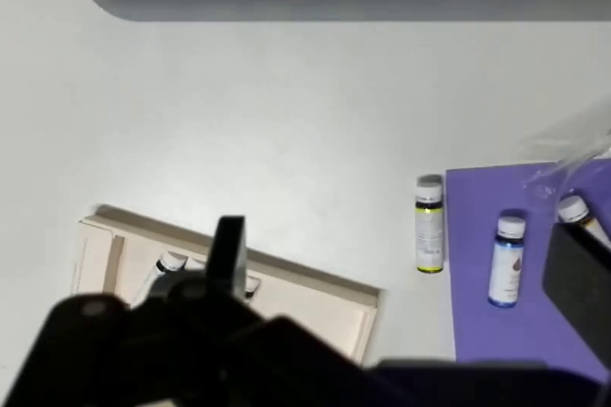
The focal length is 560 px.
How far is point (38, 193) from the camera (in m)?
0.550
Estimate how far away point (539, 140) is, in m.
0.478
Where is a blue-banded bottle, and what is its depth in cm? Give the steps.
Location: (505, 264)
Edge pixels: (501, 306), (512, 215)
Span in pixels = √((512 − 501)² + (306 − 215)²) = 92 px
True span ≈ 8.1 cm
Depth = focal length × true span ÷ span in pixels = 560 × 8.1 ÷ 92 = 49.3 cm
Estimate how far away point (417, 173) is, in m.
0.497
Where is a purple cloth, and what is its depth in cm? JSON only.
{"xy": [480, 339], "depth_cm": 52.3}
